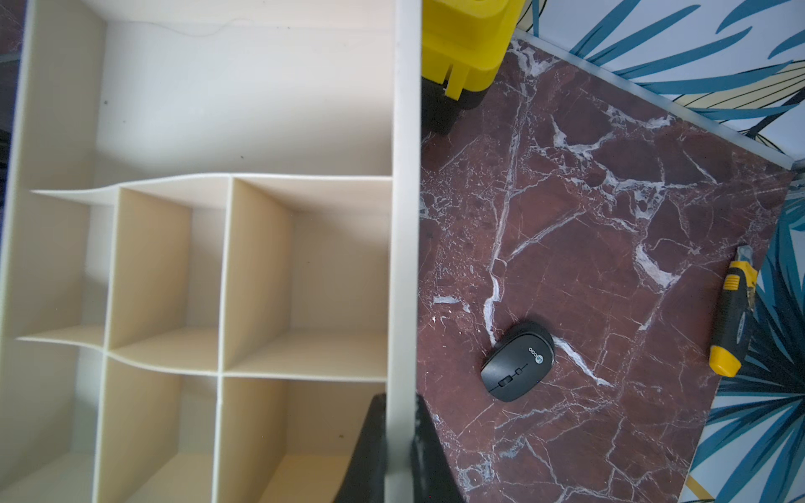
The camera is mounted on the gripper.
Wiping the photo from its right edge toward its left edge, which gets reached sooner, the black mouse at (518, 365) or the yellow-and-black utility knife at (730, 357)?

The yellow-and-black utility knife

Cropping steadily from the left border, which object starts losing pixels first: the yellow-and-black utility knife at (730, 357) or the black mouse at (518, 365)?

The black mouse

